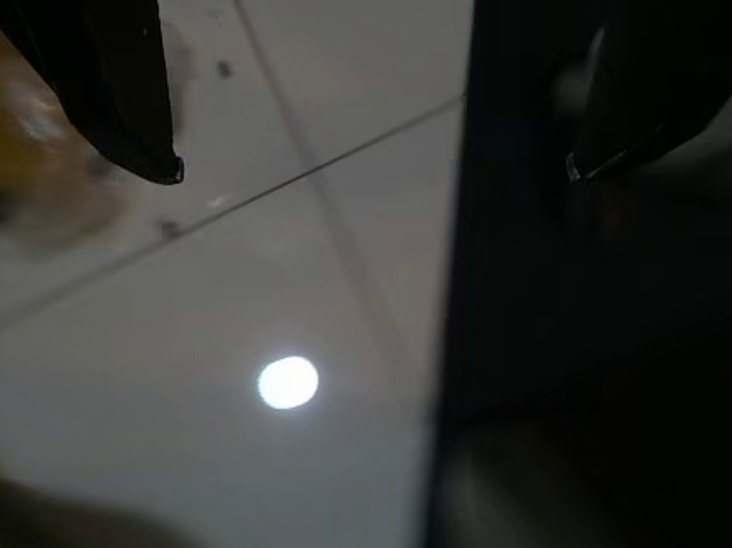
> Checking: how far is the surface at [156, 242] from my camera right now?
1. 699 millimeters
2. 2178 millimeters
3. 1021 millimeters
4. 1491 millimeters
1
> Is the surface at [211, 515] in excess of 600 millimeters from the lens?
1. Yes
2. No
1
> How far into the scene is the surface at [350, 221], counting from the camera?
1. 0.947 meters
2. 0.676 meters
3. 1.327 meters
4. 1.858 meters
2
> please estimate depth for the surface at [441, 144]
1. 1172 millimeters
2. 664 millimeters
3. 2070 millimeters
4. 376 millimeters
2
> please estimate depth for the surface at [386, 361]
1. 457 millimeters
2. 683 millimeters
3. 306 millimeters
2
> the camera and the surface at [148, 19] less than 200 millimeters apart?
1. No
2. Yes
2
